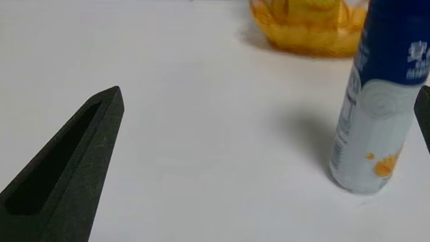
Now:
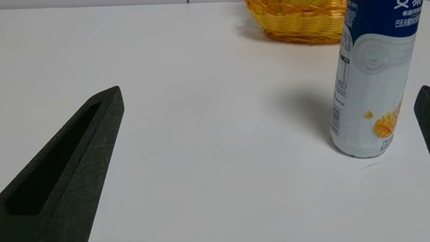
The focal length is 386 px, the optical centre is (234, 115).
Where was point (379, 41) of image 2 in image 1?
[389, 89]
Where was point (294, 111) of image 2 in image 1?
[294, 133]
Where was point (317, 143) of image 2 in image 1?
[315, 172]
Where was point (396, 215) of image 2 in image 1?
out of view
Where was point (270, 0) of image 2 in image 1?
[276, 9]
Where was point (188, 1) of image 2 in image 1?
out of view
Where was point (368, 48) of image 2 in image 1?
[376, 95]
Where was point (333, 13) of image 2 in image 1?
[339, 30]
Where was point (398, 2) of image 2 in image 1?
[412, 54]
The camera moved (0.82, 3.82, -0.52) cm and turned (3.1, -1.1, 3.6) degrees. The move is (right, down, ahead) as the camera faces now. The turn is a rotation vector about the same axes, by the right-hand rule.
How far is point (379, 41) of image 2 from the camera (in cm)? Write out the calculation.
Same point in image 1: (389, 89)
Lens distortion: small
Without the rotation = (389, 89) rotated by (-3.1, 1.1, -3.6) degrees = (396, 100)
Disparity in y = 100 - 41 = 59 px
Pixels from centre = 100 - 115 = -15 px
Depth = (focal length * move down - pixels from centre * move ahead) / disparity = (386 * 3.82 - (-15) * (-0.52)) / 59 = (1474.52 - 7.8) / 59 = 1466.72 / 59 = 24.9 cm
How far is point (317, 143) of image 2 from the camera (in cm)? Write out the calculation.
Same point in image 1: (315, 172)
Lens distortion: small
Without the rotation = (315, 172) rotated by (-3.1, 1.1, -3.6) degrees = (328, 188)
Disparity in y = 188 - 143 = 45 px
Pixels from centre = 188 - 115 = 73 px
Depth = (focal length * move down - pixels from centre * move ahead) / disparity = (386 * 3.82 - 73 * (-0.52)) / 45 = (1474.52 - (-37.96)) / 45 = 1512.48 / 45 = 33.6 cm
